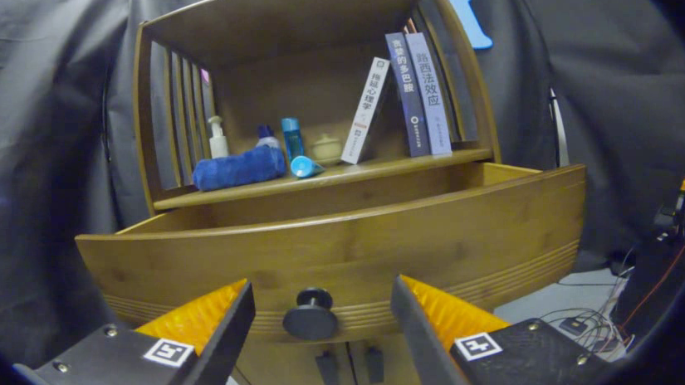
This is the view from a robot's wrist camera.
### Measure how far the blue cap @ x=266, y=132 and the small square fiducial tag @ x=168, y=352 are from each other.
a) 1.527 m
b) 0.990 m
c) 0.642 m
c

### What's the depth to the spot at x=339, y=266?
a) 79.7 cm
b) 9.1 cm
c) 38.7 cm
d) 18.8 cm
d

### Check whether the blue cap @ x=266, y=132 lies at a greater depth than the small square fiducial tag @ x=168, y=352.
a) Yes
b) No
a

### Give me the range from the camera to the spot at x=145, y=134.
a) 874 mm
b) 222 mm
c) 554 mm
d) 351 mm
d

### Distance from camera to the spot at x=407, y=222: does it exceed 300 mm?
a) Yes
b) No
b

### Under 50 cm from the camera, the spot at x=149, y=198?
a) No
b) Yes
b

